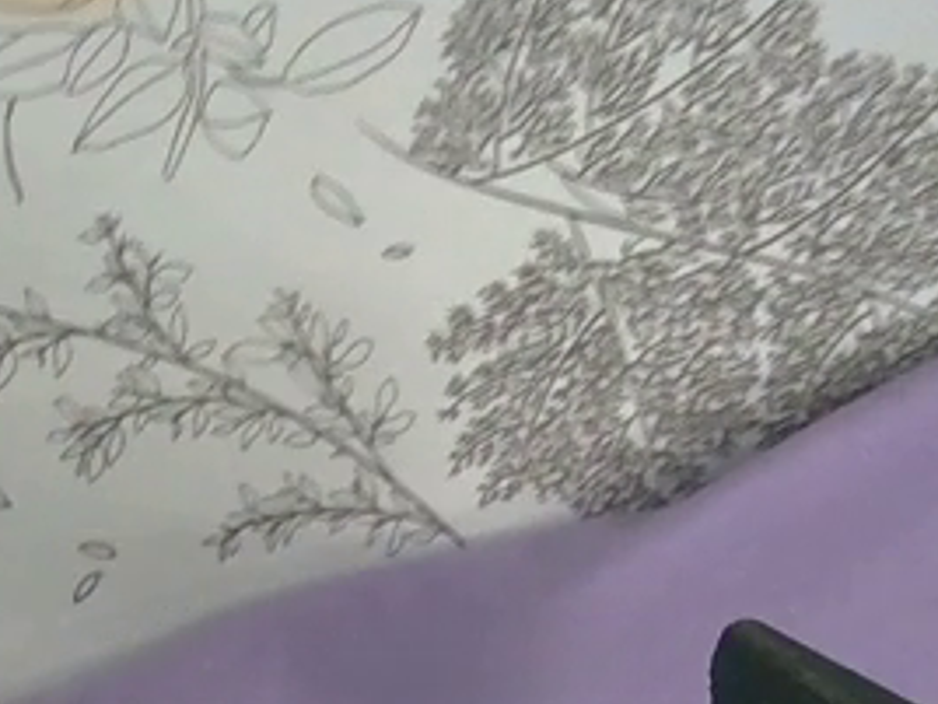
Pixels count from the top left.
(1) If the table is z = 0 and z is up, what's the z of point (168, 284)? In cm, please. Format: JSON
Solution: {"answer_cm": 0.0}
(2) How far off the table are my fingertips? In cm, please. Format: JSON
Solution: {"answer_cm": 4.8}
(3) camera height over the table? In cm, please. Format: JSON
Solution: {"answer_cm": 18.6}
